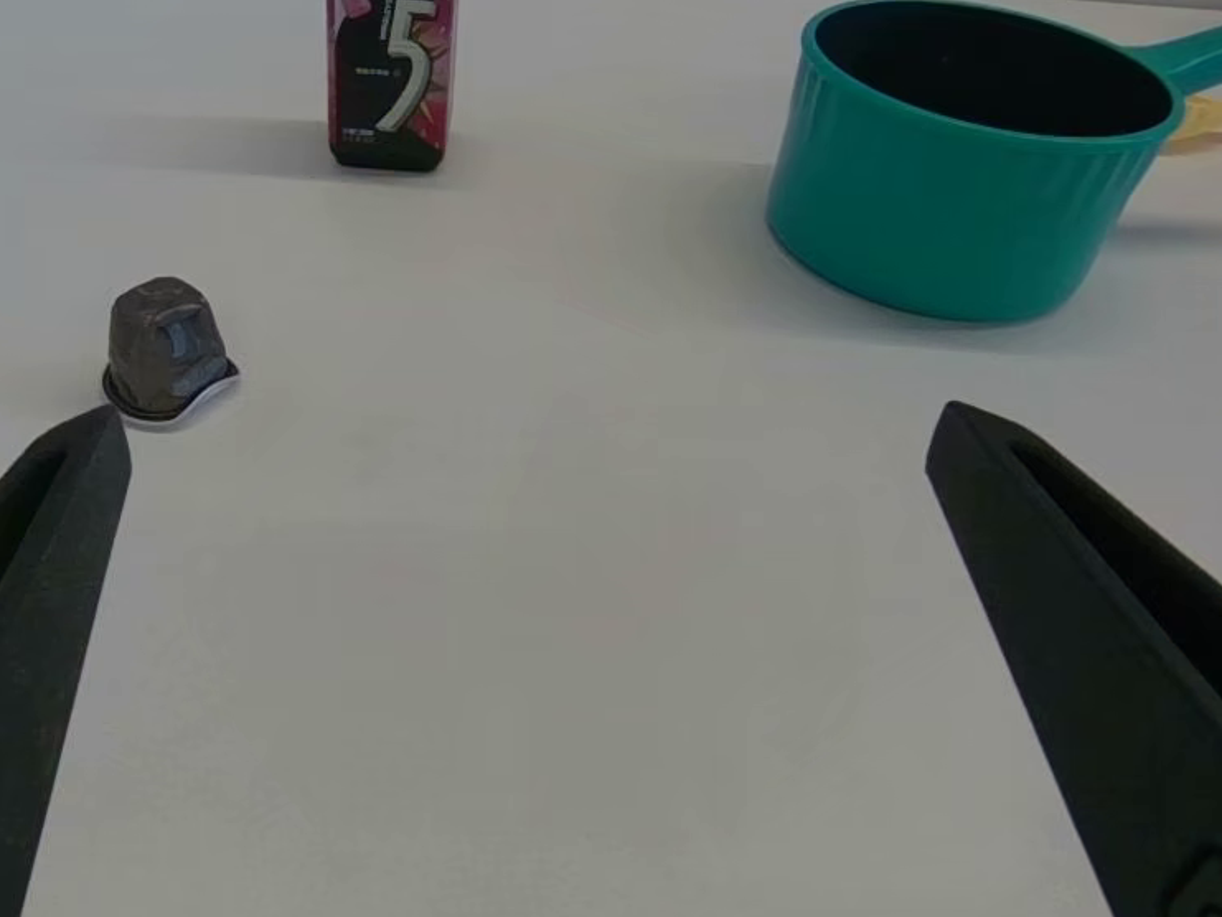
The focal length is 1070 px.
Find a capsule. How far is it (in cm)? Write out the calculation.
Pixel: (169, 348)
Endpoints: (130, 287), (183, 413)
Size in the image = √((183 − 130)² + (413 − 287)²) = 137 px
True size ≈ 3.5 cm
Distance from the camera = focal length × true size ÷ size in the image = 1070 × 3.5 ÷ 137 = 27.3 cm
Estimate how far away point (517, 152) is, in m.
0.410
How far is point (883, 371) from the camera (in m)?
0.316
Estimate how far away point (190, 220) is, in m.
0.359
